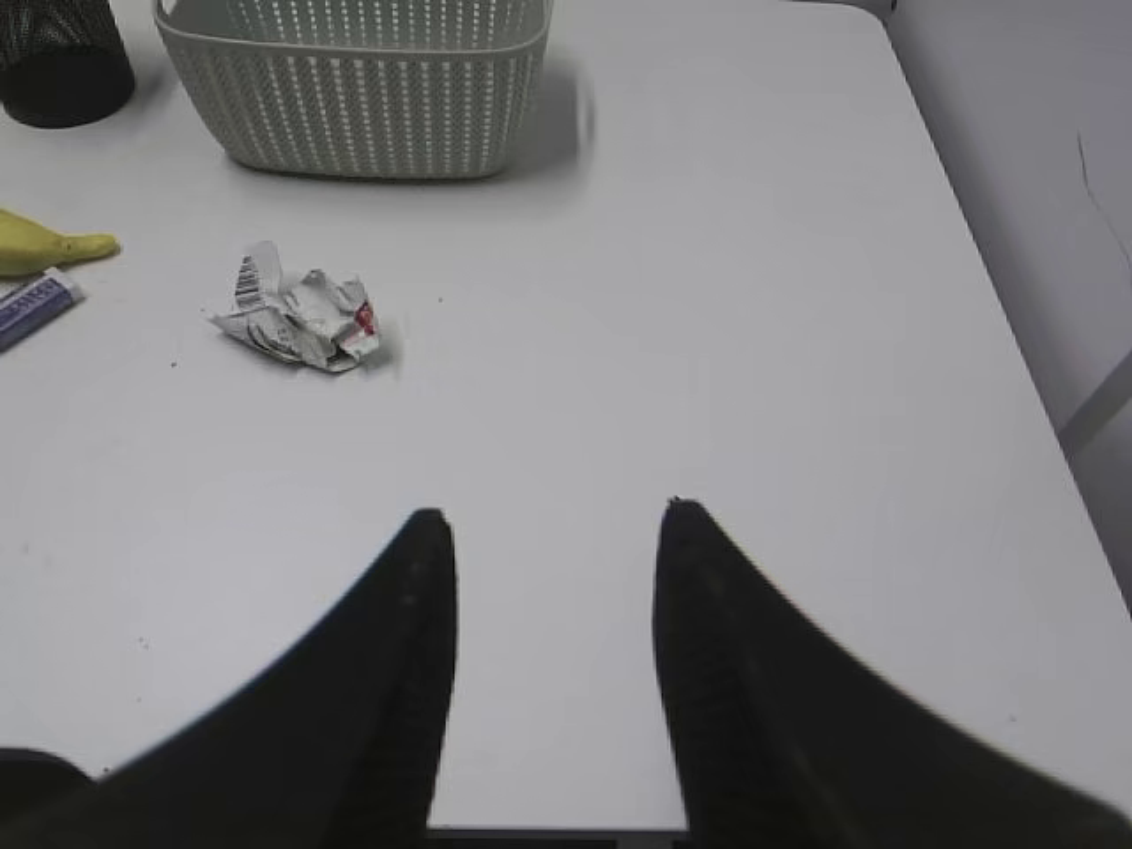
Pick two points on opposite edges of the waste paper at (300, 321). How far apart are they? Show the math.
Physical size ≈ 4.7 cm
Endpoints: (284, 361), (321, 271)
Size in pixels = √((321 - 284)² + (361 - 271)²) = 97 px
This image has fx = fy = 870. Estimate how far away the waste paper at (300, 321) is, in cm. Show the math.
Depth = focal length · physical size / size in pixels = 870 · 4.7 / 97 = 42.2 cm
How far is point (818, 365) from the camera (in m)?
0.439
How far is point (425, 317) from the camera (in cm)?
44.3
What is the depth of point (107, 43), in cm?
50.6
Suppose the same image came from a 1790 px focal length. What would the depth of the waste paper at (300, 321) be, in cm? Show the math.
Depth = focal length · physical size / size in pixels = 1790 · 4.7 / 97 = 86.7 cm
